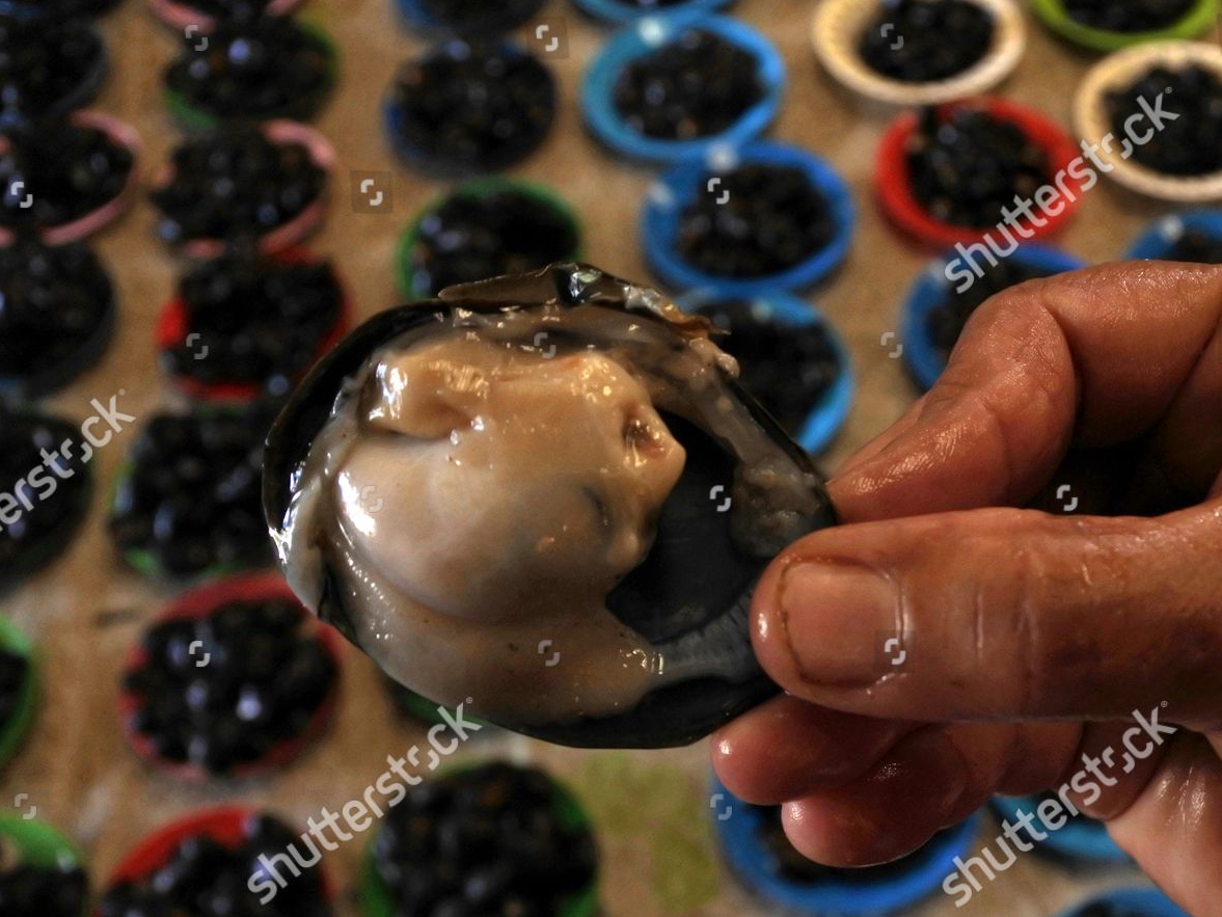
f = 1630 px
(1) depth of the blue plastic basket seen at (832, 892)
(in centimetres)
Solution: about 114.6 centimetres
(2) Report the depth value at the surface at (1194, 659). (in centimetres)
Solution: about 67.3 centimetres
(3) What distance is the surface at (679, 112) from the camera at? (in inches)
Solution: about 62.3 inches
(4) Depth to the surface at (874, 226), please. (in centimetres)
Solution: about 154.9 centimetres
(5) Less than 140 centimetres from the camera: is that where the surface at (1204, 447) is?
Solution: yes
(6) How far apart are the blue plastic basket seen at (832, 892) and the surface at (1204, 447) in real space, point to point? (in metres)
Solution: about 0.456 metres
